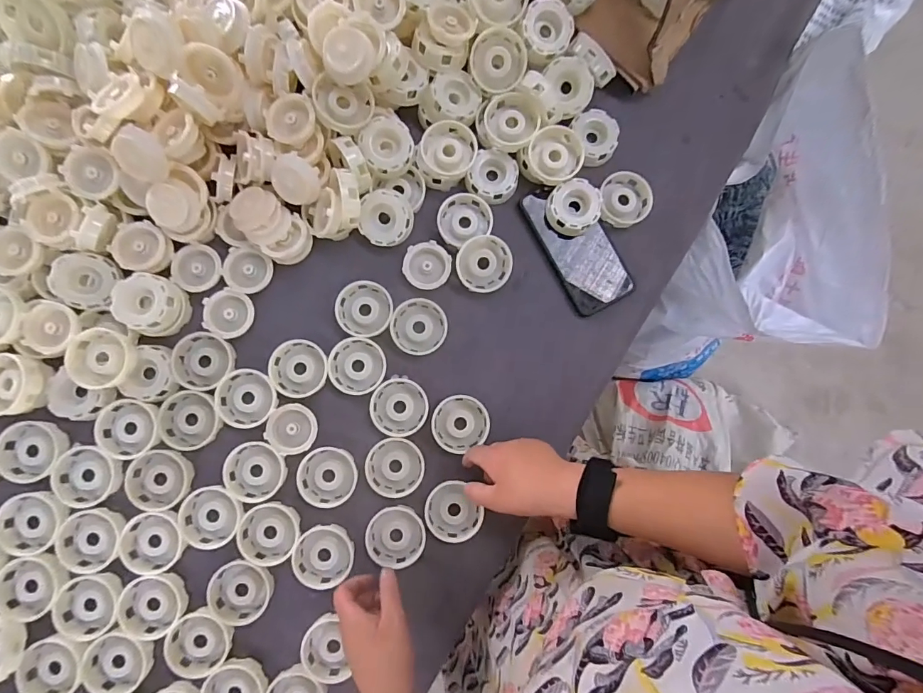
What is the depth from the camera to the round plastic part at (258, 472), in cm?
47.7
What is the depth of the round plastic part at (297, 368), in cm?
48.8
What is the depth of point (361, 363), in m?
0.48
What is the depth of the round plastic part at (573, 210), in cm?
50.4
